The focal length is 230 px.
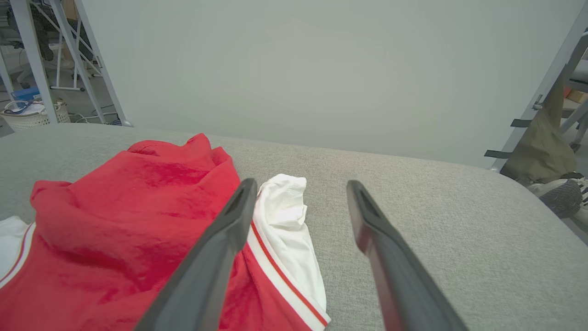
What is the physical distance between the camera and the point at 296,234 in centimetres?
22.2

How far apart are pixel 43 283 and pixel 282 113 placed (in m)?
0.562

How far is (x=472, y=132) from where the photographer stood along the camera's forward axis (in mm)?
577

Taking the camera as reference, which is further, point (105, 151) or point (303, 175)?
point (105, 151)

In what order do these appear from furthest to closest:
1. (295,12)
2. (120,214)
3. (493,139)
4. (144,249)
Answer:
(493,139) > (295,12) > (120,214) > (144,249)

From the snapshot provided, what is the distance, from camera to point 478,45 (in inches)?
18.43

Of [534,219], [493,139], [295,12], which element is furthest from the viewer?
[493,139]

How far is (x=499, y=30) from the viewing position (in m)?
0.445

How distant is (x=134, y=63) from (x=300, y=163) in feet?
2.077

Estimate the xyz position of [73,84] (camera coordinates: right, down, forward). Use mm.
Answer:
(-2023, -745, 1991)

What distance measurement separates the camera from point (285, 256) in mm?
201

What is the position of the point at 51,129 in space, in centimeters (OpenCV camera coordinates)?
(-52.1, -7.6, 46.3)

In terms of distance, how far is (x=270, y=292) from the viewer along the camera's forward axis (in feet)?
0.591

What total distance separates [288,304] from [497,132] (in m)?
0.688

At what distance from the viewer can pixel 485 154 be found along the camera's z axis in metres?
0.605

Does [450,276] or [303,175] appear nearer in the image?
[450,276]

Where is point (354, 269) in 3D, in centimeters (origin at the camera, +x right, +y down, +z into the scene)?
(6.0, 10.1, 21.6)

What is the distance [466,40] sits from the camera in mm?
468

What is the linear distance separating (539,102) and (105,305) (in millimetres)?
845

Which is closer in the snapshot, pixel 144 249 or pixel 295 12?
pixel 144 249

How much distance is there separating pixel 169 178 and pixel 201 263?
0.781 feet

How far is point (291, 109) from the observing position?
0.638m

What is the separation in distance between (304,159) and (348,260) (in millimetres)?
198
